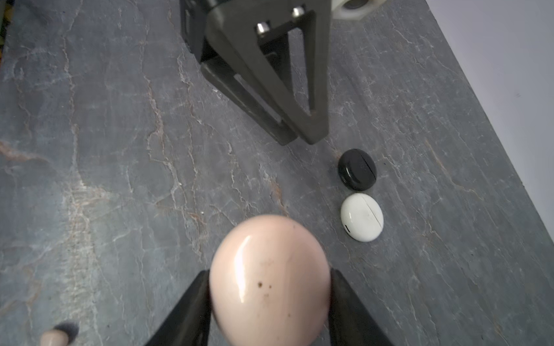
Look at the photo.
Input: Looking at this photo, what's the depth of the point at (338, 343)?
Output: 8.5 cm
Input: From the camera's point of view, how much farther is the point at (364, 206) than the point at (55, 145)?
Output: 6.9 cm
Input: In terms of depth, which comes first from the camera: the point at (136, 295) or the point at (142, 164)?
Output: the point at (136, 295)
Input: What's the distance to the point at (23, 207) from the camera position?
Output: 16.7 cm
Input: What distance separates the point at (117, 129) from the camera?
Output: 20.5 cm
